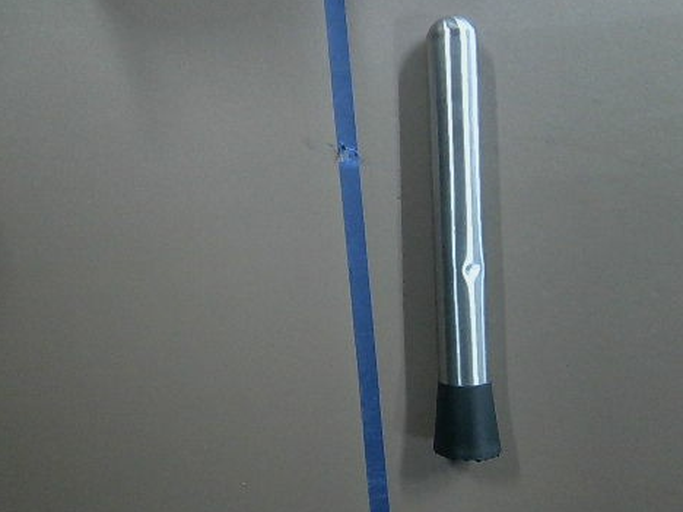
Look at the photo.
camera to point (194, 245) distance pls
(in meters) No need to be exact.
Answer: Close to 0.33 m.
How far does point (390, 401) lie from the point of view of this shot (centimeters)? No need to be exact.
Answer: Point (390, 401) sits about 34 cm away.
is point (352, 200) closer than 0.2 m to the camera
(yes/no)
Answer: no
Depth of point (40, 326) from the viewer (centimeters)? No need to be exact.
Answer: That's 32 cm.
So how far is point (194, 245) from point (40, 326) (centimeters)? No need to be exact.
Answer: Just about 8 cm.
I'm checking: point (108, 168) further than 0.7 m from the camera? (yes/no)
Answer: no
